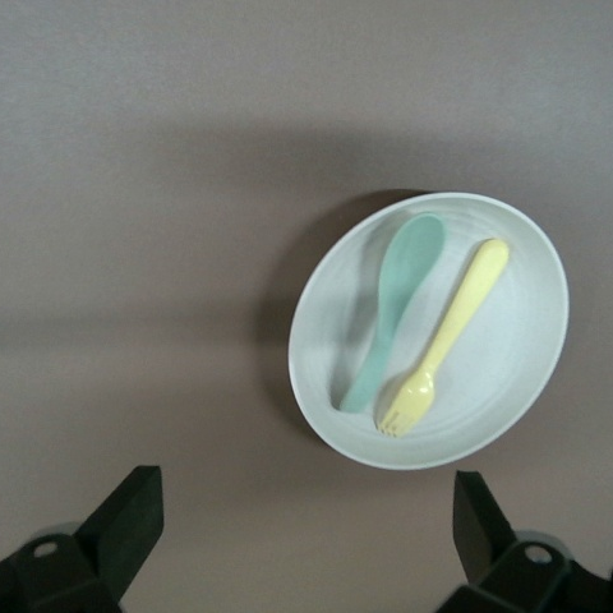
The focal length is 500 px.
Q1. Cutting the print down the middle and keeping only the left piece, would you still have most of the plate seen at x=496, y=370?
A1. No.

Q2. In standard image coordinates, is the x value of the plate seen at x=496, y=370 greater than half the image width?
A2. Yes.

